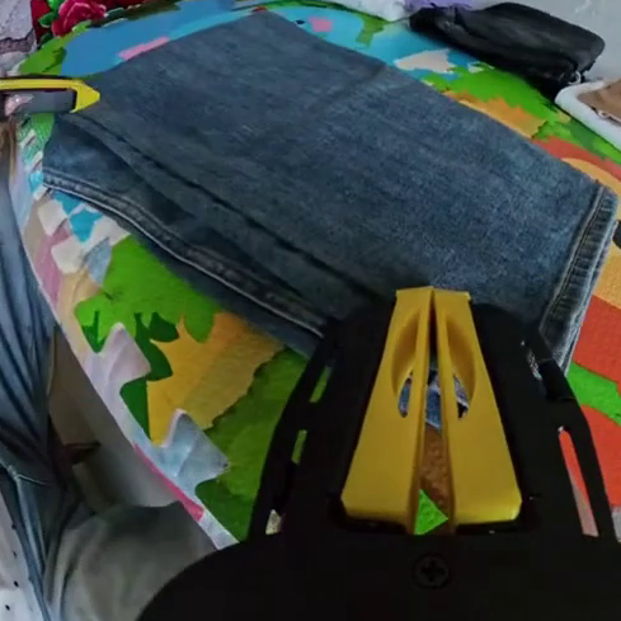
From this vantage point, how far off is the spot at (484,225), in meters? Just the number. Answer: 0.27
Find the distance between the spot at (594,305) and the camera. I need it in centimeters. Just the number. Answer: 27
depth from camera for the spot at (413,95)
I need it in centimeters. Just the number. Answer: 36
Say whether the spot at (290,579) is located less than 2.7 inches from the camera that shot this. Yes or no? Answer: Yes
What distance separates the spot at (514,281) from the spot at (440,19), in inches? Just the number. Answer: 25
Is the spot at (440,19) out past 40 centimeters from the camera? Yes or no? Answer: Yes
